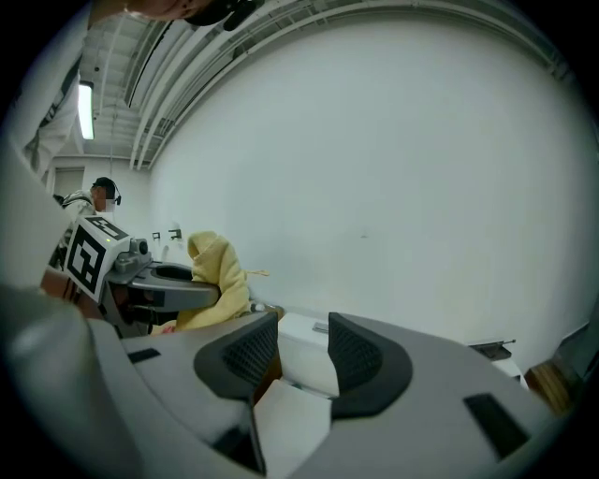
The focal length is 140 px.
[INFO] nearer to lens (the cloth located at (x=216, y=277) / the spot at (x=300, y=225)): the cloth located at (x=216, y=277)
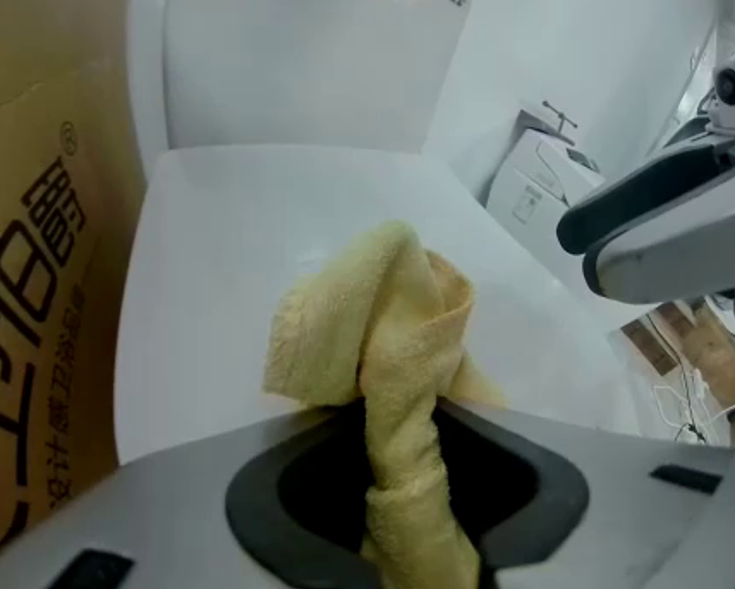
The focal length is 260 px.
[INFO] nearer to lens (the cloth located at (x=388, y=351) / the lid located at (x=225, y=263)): the cloth
